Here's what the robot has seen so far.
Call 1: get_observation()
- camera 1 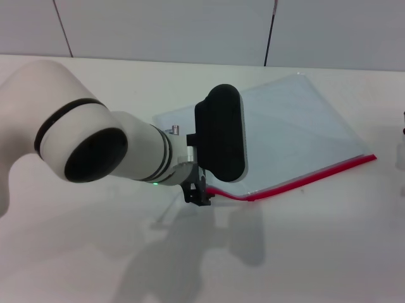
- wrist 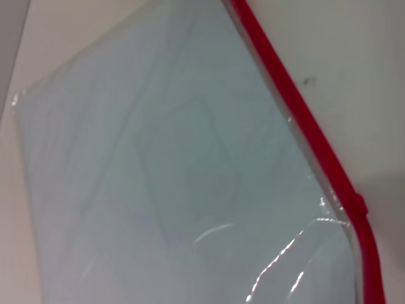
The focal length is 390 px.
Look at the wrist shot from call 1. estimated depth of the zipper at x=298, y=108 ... 0.25 m.
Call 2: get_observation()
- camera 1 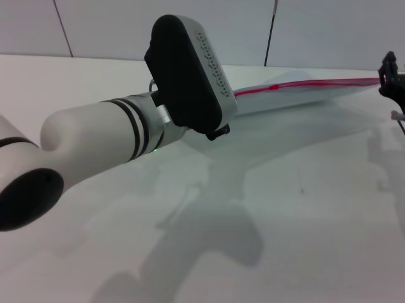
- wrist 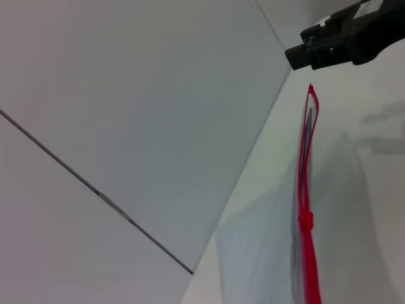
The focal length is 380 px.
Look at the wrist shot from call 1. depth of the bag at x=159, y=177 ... 0.28 m.
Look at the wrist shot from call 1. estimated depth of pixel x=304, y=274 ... 0.21 m.
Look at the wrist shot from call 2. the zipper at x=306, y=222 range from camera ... 0.41 m.
